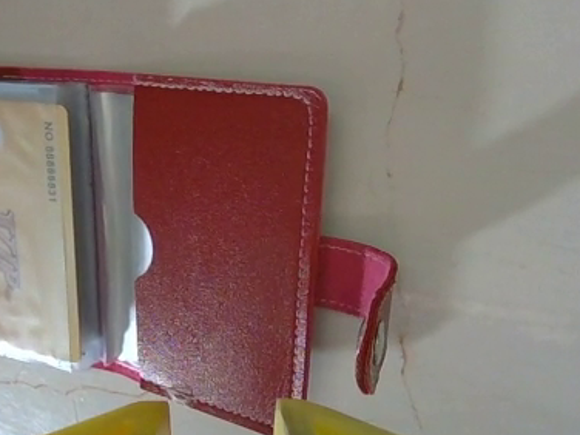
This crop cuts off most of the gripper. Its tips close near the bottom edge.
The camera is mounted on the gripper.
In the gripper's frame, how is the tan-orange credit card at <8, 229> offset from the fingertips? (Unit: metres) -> Left 0.070 m, then down 0.021 m, then forward 0.105 m.
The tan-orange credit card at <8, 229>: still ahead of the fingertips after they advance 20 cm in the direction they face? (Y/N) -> N.
